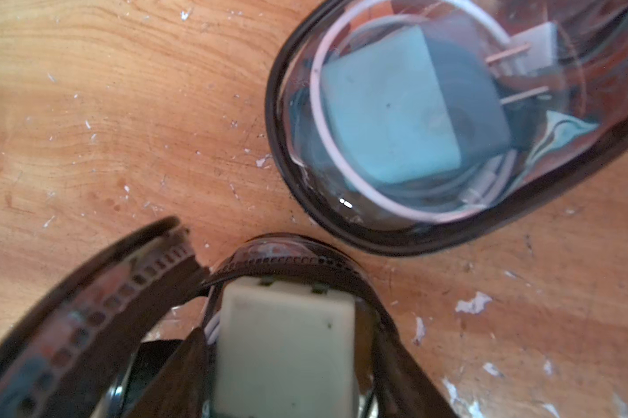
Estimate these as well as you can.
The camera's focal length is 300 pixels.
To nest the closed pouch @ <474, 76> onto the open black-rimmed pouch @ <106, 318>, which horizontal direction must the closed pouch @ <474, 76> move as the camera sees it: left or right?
left
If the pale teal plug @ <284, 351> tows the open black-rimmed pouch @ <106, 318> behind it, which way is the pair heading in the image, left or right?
right
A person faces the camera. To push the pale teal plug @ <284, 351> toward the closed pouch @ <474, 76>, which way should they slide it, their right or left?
left
